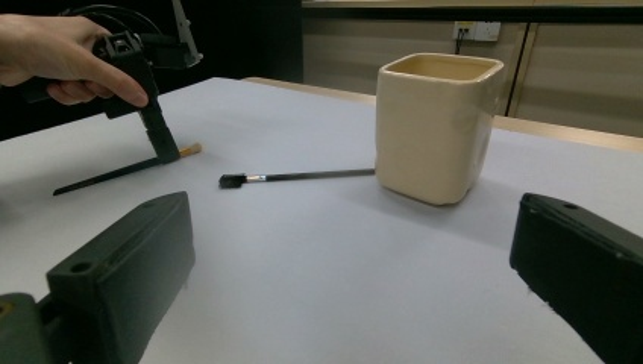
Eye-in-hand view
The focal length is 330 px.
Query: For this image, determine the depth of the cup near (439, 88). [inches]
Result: around 9.1 inches
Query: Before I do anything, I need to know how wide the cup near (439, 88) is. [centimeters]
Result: around 9.3 centimeters
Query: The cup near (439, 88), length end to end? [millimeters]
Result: around 134 millimeters
